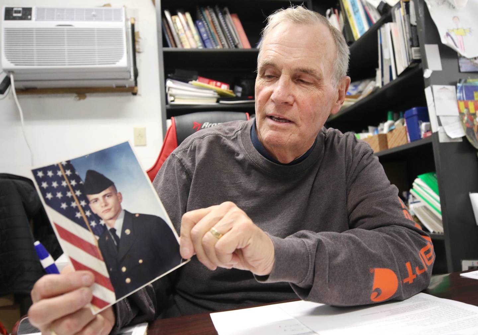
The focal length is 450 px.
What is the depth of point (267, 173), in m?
1.135
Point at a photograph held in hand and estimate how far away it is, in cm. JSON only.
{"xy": [109, 221], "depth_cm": 76.5}
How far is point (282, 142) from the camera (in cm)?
111.0
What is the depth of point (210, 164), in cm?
113.2
